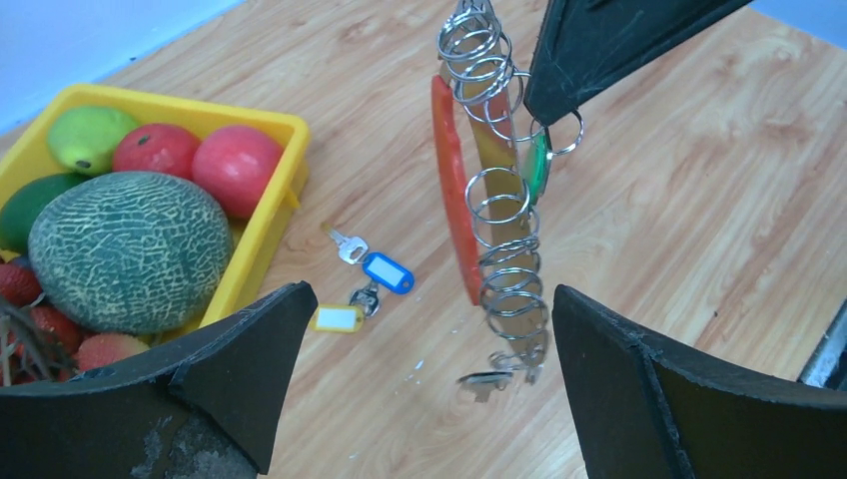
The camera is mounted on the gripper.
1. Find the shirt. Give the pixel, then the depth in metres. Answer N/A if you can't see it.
N/A
2. In which direction and by how much should the end effector translate sideways to align with the keys located at (351, 246)? Tell me briefly. Answer N/A if you can't see it.
0.070 meters left.
3. Locate a green tag with one point. Answer N/A if you can't see it.
(540, 165)
4. The distance from the gripper fingertips to the blue tag is what? Tell me briefly. Answer N/A if you can't see it.
Something like 0.220 meters.
5. Does this frame include the yellow tag? Answer yes or no.
yes
